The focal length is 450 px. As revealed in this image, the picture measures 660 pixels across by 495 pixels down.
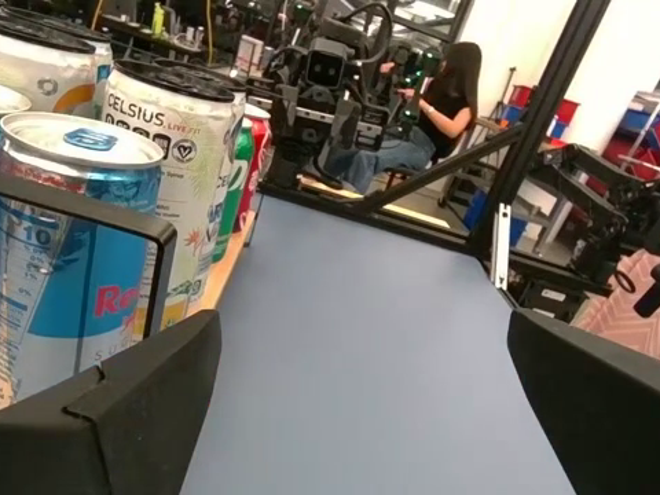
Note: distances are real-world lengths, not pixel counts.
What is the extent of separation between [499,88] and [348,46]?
133.81 inches

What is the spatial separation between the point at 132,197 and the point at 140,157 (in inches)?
0.61

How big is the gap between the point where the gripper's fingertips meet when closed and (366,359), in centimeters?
31.3

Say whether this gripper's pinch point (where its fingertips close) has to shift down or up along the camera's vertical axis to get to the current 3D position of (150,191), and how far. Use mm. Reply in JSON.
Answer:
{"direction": "up", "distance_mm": 40}

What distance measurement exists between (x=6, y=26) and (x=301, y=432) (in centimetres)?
27.6

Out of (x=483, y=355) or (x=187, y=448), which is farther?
(x=483, y=355)

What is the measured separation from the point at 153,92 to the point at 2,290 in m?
0.095

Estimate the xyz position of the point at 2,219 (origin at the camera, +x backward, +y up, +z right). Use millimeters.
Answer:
(-144, 9, -108)

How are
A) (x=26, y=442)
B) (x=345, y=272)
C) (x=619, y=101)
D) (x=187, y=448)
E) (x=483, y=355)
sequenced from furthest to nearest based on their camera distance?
(x=619, y=101) > (x=345, y=272) > (x=483, y=355) > (x=187, y=448) > (x=26, y=442)

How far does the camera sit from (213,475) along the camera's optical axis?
0.826 ft

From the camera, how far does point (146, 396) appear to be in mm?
71

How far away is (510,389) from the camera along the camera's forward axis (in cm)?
44.3

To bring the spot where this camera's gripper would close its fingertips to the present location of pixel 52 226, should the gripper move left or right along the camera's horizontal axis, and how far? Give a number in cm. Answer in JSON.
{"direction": "left", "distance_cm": 9.7}

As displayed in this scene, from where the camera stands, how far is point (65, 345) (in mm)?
160

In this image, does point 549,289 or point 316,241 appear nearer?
point 316,241

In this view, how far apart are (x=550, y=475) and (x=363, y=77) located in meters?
0.485

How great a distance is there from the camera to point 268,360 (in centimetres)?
36.0

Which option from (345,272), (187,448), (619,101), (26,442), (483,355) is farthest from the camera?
(619,101)

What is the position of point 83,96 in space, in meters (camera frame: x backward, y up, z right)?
(-0.201, 0.069, -0.113)

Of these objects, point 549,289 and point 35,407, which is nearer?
point 35,407

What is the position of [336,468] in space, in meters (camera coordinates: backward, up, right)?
(-0.286, -0.143, 0.004)

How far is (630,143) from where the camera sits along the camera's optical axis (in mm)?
3644

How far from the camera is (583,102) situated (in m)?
3.501

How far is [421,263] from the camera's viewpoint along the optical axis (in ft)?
2.293

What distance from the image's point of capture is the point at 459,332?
0.524 metres

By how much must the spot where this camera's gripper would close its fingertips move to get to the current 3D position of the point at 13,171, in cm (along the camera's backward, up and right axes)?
(-3.3, 4.5, -11.2)

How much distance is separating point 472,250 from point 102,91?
28.62 inches
